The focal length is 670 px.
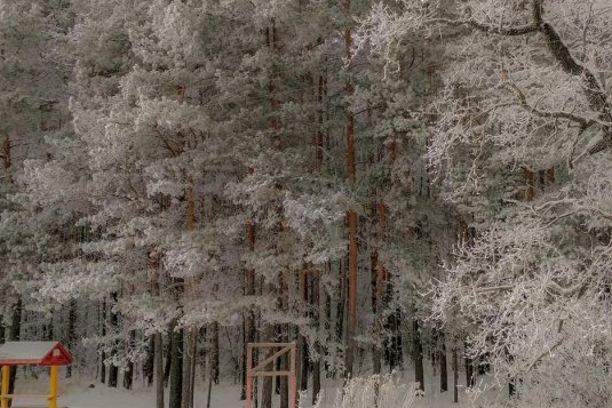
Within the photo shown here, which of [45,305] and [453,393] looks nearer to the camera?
[45,305]

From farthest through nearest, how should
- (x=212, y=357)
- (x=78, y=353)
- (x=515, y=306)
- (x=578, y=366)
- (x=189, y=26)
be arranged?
(x=78, y=353) > (x=212, y=357) > (x=189, y=26) > (x=578, y=366) > (x=515, y=306)

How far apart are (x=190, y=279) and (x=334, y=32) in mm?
6732

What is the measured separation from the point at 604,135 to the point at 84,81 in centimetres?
1232

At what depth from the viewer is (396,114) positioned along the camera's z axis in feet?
50.9

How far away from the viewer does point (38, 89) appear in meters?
18.5

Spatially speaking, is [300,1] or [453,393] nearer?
[300,1]

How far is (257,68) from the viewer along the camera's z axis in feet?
51.6

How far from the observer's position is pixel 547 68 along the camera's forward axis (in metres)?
9.19

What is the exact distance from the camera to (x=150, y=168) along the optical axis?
48.3 ft

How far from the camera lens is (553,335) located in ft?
27.0

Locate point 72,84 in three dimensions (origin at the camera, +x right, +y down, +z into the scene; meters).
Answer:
(-5.95, -3.08, 17.13)

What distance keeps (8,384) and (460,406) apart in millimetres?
11223

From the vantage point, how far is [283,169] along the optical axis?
1493 centimetres

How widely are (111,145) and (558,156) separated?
9447 mm

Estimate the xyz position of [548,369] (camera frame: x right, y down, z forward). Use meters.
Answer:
(4.30, 2.93, 11.86)

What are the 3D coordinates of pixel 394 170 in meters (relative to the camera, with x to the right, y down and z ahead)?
(2.11, -0.80, 15.88)

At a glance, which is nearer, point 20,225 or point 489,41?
point 489,41

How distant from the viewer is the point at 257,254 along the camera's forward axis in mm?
15209

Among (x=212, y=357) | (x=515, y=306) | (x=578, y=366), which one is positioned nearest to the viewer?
(x=515, y=306)

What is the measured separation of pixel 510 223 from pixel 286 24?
696cm

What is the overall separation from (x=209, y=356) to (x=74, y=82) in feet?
26.5

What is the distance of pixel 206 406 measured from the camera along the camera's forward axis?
19.6 metres
